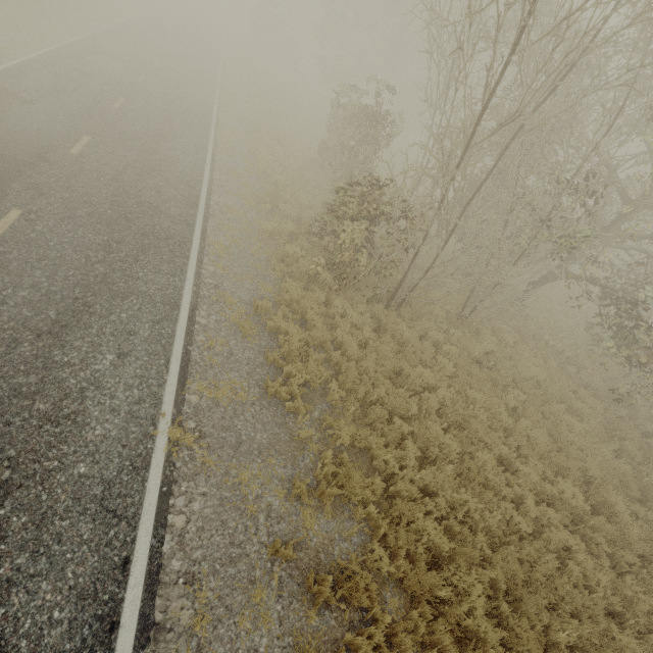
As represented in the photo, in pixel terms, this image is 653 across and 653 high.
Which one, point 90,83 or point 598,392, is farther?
point 90,83

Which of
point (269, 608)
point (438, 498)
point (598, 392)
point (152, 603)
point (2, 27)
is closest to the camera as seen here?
point (152, 603)

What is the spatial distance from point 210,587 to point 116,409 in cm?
290

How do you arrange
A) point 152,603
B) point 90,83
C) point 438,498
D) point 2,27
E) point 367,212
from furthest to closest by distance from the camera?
point 2,27
point 90,83
point 367,212
point 438,498
point 152,603

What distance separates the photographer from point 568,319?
1567 cm

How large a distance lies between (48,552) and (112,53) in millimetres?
23888

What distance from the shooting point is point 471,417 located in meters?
8.60

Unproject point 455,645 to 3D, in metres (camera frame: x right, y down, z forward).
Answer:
(1.84, 4.55, 4.66)

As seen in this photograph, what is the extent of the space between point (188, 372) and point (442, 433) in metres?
5.57

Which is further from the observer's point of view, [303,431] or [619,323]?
[619,323]

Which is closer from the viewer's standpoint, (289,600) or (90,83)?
(289,600)

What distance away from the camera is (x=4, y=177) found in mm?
7730

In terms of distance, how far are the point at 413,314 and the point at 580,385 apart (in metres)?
6.65

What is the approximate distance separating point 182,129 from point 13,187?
852cm

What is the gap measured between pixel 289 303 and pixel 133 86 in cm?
1487

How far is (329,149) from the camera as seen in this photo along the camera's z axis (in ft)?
58.9

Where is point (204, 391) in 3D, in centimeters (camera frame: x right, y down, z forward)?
(-230, 122, 617)

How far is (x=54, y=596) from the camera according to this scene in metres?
3.56

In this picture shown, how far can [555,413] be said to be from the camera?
33.0ft

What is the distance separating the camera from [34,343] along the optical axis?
17.4ft
